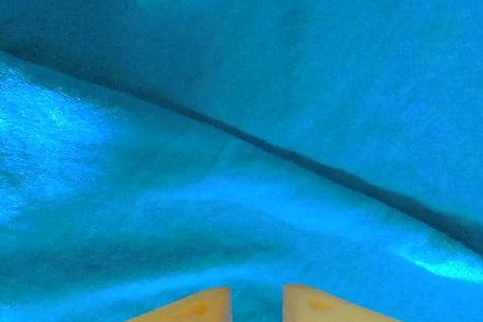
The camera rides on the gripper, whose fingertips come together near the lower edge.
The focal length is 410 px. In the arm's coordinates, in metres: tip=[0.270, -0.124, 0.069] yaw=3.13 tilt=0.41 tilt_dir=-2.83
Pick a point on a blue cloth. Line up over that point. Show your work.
Blue cloth: pixel (178, 101)
Going straight down, the gripper lands at: (200, 217)
Offset right in the picture ≈ -0.004 m
Offset up in the picture ≈ 0.039 m
Picture right, in the arm's axes = (cos(yaw), sin(yaw)) = (cos(3.13), sin(3.13)) = (-1.000, 0.012)
Picture up, in the arm's axes = (-sin(yaw), cos(yaw)) = (-0.012, -1.000)
Move = offset right × picture right + offset up × picture up = -0.004 × (-1.000, 0.012) + 0.039 × (-0.012, -1.000) = (0.004, -0.039) m
Goal = tip + move = (0.270, -0.124) + (0.004, -0.039) = (0.274, -0.163) m
Length of the move = √(0.004² + (-0.039)²) = 0.039 m
Lined up before the move (within 0.02 m)? 0.039 ≥ 0.02, so no
